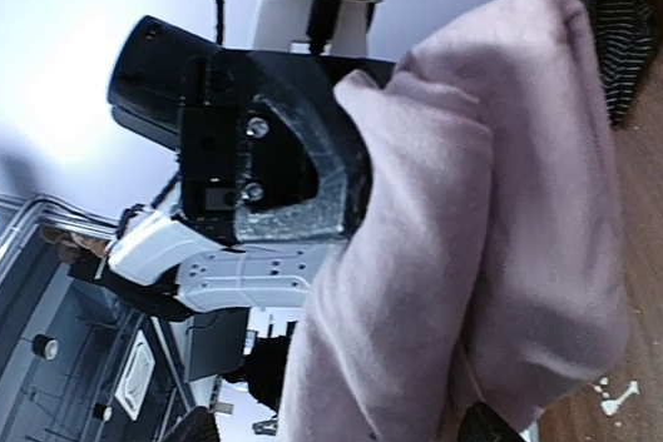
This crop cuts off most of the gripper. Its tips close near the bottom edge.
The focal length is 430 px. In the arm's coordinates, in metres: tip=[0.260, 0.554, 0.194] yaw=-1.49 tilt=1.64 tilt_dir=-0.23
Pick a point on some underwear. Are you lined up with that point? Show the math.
Underwear: pixel (489, 218)
Going straight down, the gripper lands at: (338, 429)
Gap right in the image ≈ 0.056 m
Gap up in the image ≈ -0.011 m, ignoring height (the point only appears above the landing spot because of the viewpoint)
Image right, in the arm's axes = (cos(yaw), sin(yaw)) = (cos(-1.49), sin(-1.49)) = (0.081, -0.997)
Image up, in the arm's axes = (-sin(yaw), cos(yaw)) = (0.997, 0.081)
Move = gap right × image right + gap up × image up = 0.056 × (0.081, -0.997) + (-0.011) × (0.997, 0.081) = (-0.006, -0.057) m
New position = tip + move = (0.260, 0.554) + (-0.006, -0.057) = (0.254, 0.497) m
Distance to move = √((-0.006)² + (-0.057)²) = 0.057 m
Lined up (within 0.02 m)? 0.057 ≥ 0.02, so no
